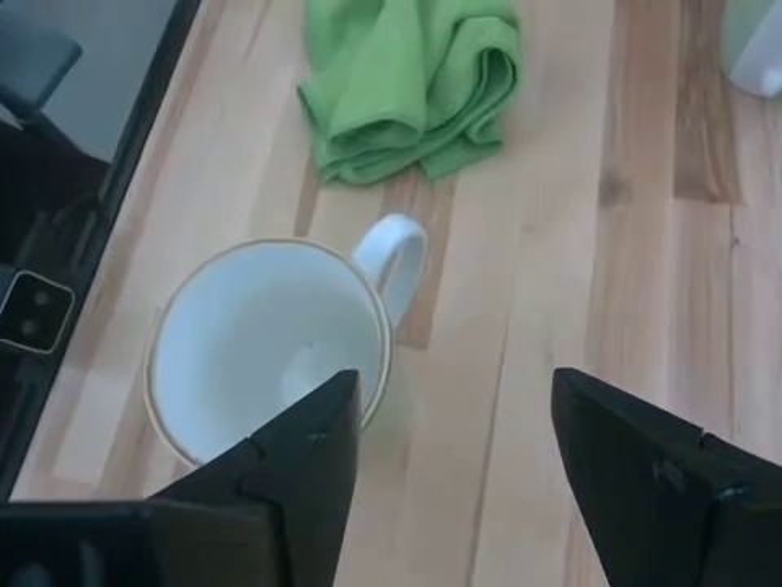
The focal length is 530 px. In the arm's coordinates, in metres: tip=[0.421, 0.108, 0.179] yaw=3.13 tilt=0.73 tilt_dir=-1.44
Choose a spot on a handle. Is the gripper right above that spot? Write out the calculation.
Handle: pixel (395, 238)
Where the gripper would land: (469, 455)
Offset right in the image ≈ -0.026 m
Offset up in the image ≈ 0.080 m
Image right, in the arm's axes = (cos(yaw), sin(yaw)) = (cos(3.13), sin(3.13)) = (-1.000, 0.012)
Image up, in the arm's axes = (-sin(yaw), cos(yaw)) = (-0.012, -1.000)
Move = offset right × image right + offset up × image up = -0.026 × (-1.000, 0.012) + 0.080 × (-0.012, -1.000) = (0.025, -0.080) m
Goal = tip + move = (0.421, 0.108) + (0.025, -0.080) = (0.446, 0.028) m
Length of the move = √(0.025² + (-0.080)²) = 0.084 m
Lined up (within 0.02 m)? 0.084 ≥ 0.02, so no
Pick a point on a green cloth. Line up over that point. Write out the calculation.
Green cloth: pixel (409, 88)
Where the gripper would land: (469, 455)
Offset right in the image ≈ -0.025 m
Offset up in the image ≈ 0.208 m
Image right, in the arm's axes = (cos(yaw), sin(yaw)) = (cos(3.13), sin(3.13)) = (-1.000, 0.012)
Image up, in the arm's axes = (-sin(yaw), cos(yaw)) = (-0.012, -1.000)
Move = offset right × image right + offset up × image up = -0.025 × (-1.000, 0.012) + 0.208 × (-0.012, -1.000) = (0.023, -0.208) m
Goal = tip + move = (0.421, 0.108) + (0.023, -0.208) = (0.444, -0.100) m
Length of the move = √(0.023² + (-0.208)²) = 0.209 m
Lined up before moving (within 0.02 m)? 0.209 ≥ 0.02, so no
